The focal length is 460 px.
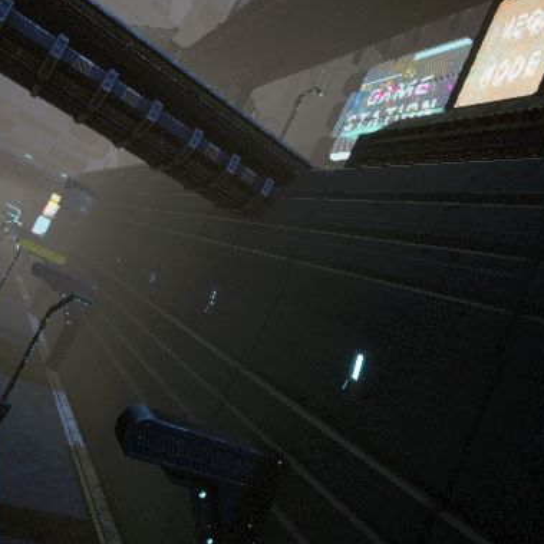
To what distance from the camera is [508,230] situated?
8317mm

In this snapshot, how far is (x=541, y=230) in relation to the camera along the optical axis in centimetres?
796

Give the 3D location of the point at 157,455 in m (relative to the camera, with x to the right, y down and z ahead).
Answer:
(-2.01, 3.15, 7.95)

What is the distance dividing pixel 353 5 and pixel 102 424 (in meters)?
22.4

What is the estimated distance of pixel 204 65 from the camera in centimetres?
3461

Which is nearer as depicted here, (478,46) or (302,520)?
(302,520)

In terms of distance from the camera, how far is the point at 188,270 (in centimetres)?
1748

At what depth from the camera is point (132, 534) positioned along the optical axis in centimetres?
1298

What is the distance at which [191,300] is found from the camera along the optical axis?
640 inches

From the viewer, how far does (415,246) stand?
31.6 feet

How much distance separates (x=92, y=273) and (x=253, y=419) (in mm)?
18984

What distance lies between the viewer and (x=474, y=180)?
9.26 meters

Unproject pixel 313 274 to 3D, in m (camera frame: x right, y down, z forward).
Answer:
(0.97, 0.04, 11.58)

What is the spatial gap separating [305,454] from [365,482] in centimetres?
151

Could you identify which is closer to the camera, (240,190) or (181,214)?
(240,190)

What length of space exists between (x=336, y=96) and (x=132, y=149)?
117 feet

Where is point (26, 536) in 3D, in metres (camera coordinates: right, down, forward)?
(-6.06, 6.48, 11.06)

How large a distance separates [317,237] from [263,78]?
22.6 meters

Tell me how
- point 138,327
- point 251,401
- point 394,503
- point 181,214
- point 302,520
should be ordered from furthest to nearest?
point 181,214, point 138,327, point 251,401, point 302,520, point 394,503

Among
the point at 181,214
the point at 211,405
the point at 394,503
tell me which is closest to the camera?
the point at 394,503

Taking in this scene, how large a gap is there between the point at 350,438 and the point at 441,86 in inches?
937

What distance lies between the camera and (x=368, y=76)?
33.0 m

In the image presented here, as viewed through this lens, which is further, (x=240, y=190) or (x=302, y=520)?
(x=240, y=190)
